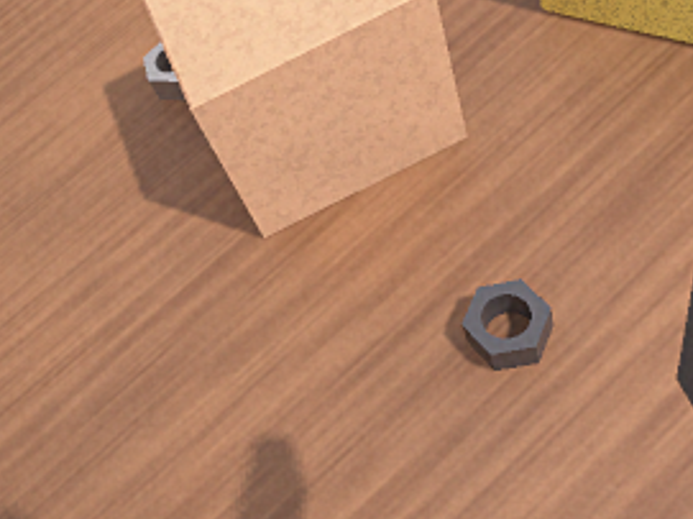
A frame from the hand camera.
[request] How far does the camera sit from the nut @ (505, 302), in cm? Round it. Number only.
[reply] 26
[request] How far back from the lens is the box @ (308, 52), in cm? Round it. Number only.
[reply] 24
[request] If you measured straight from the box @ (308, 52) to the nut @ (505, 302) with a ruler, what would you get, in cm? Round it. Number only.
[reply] 8
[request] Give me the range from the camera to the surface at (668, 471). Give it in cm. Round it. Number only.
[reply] 23
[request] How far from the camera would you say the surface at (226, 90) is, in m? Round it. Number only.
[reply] 0.24
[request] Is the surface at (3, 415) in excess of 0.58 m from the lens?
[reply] No.
